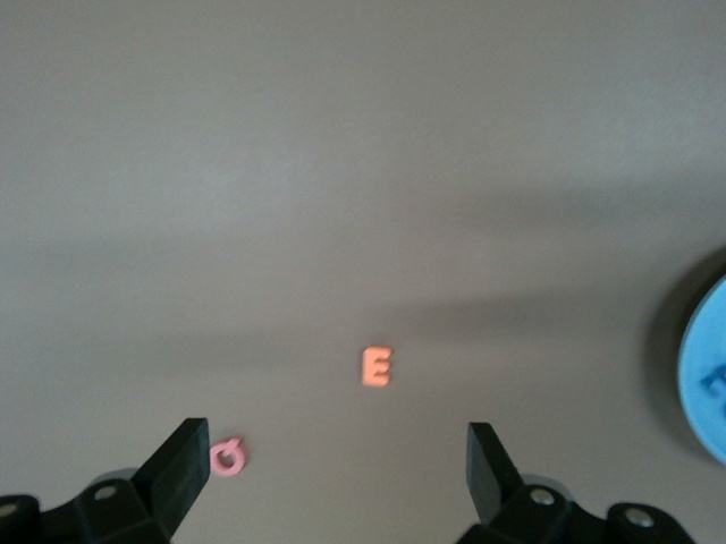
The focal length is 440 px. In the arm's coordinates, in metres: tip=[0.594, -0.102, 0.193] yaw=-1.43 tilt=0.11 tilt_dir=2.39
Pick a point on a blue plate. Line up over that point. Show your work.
Blue plate: pixel (706, 379)
Spot straight below the gripper: (374, 314)
Gap right in the image ≈ 0.258 m
Gap up in the image ≈ -0.051 m
Image right, in the arm's axes = (cos(yaw), sin(yaw)) = (cos(-1.43), sin(-1.43)) = (0.140, -0.990)
Image up, in the arm's axes = (-sin(yaw), cos(yaw)) = (0.990, 0.140)
Move = gap right × image right + gap up × image up = 0.258 × (0.140, -0.990) + (-0.051) × (0.990, 0.140) = (-0.014, -0.263) m
Target = tip + move = (0.594, -0.102) + (-0.014, -0.263) = (0.580, -0.365) m
Length of the move = √((-0.014)² + (-0.263)²) = 0.263 m
Lined up to begin with (within 0.02 m)? 0.263 ≥ 0.02, so no
